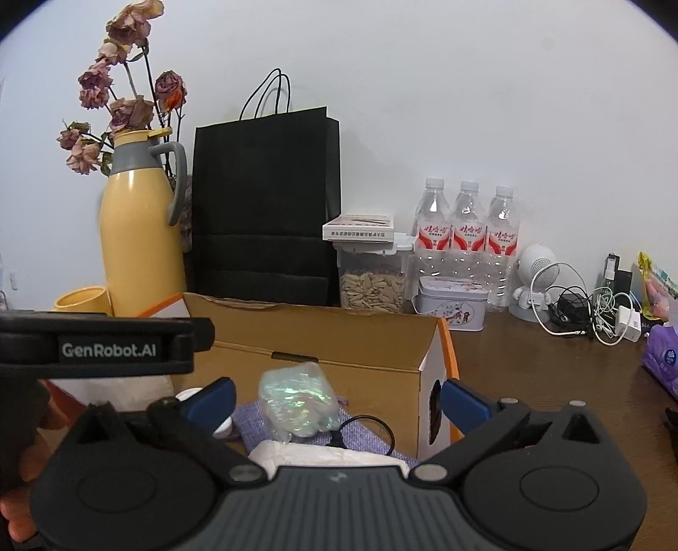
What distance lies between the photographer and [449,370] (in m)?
0.23

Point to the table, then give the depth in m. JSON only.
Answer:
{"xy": [530, 373], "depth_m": 0.336}

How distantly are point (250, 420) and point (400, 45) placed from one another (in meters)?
0.64

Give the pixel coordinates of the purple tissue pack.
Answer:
(663,356)

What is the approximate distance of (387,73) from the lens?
456 mm

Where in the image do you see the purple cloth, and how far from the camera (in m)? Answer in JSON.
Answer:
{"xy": [360, 437], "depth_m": 0.241}

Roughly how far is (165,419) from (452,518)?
75 millimetres

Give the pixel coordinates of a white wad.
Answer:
[326, 458]

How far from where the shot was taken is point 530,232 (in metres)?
0.51

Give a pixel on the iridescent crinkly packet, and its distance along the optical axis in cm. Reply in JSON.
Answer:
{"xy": [297, 401], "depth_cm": 21.7}

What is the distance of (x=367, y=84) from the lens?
470mm

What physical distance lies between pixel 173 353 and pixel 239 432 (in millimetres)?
159

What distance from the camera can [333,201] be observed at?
486 millimetres

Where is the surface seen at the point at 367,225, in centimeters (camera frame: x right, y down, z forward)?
(3.8, -11.1, 42.6)

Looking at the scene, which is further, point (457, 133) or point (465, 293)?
point (457, 133)

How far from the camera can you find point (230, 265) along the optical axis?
518mm

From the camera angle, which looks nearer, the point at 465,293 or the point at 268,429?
the point at 268,429

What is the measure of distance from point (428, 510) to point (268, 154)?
501mm

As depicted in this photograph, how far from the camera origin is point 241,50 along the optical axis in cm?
47.3

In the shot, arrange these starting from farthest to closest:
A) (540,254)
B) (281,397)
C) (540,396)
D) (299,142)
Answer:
(540,254) → (299,142) → (540,396) → (281,397)

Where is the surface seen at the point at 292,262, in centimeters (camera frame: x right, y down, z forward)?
(-7.5, -6.7, 49.0)

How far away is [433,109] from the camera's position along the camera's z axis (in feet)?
1.53
